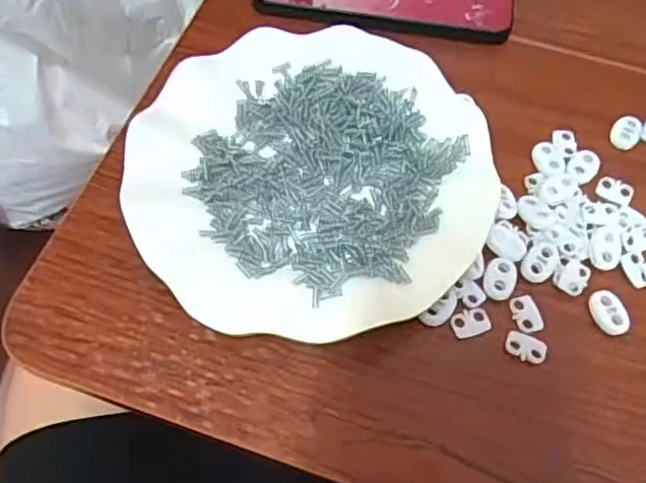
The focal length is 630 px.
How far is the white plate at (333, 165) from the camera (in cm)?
33.2
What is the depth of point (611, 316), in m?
0.305
